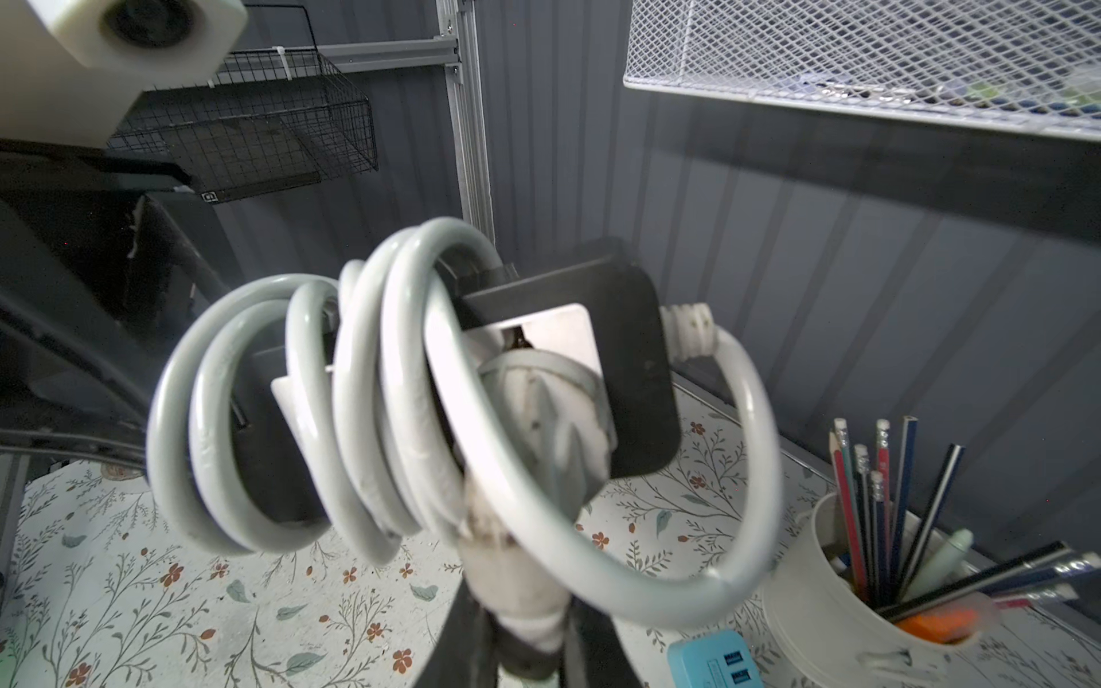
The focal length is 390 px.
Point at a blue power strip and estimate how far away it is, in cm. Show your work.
Position in the image: (709, 663)
Edge pixels: (667, 658), (751, 658)
Apparent size = 751 - 667 = 84 px
Actual size: about 5.5 cm
Depth = focal length * actual size / apparent size = 390 * 5.5 / 84 = 25.5 cm
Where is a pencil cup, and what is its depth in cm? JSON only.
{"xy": [850, 651], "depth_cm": 26.1}
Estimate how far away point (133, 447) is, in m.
0.100
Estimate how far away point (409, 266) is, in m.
0.075
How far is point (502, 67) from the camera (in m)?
0.623
